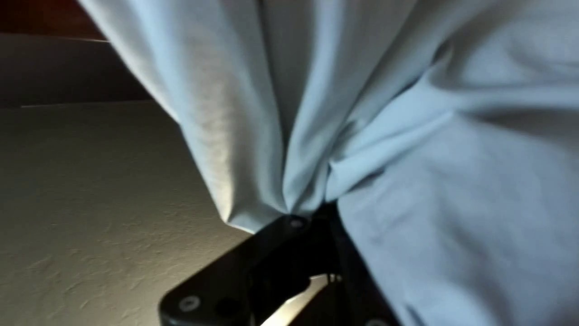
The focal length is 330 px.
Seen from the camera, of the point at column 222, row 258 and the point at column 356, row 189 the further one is the point at column 356, row 189.
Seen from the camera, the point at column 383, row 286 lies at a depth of 81 mm.
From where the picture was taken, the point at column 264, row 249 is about 105 mm away.
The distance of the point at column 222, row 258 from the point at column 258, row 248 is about 11 mm.
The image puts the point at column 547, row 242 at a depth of 91 mm.
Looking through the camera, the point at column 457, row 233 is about 97 mm away.
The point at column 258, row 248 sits 105 mm from the camera.
